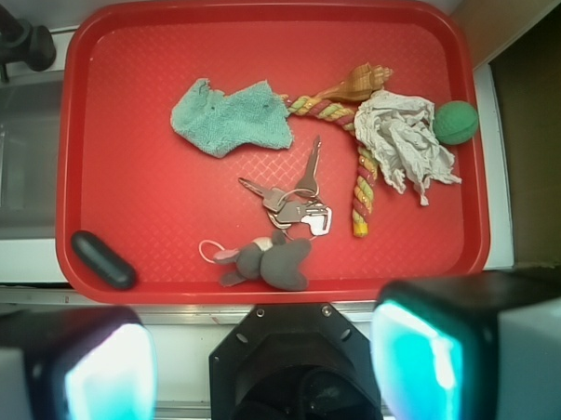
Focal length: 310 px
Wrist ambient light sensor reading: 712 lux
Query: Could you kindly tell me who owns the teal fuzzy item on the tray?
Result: I'm sorry, but I can't tell from the photo who owns it.
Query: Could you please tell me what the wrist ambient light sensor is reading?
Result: The wrist ambient light sensor is reading 712 lux.
Query: Would you say the blue cloth @ (x=232, y=118) lies more than 0.13 meters from where the camera is? (Y/N)
Result: Y.
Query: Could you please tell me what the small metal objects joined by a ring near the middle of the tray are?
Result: They are a bunch of keys.
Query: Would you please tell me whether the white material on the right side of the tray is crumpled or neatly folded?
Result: The white material is crumpled.
Query: Let me know the depth of the keys @ (x=295, y=200). [meters] Answer in a sentence.
Result: The camera is separated from the keys @ (x=295, y=200) by 0.289 meters.
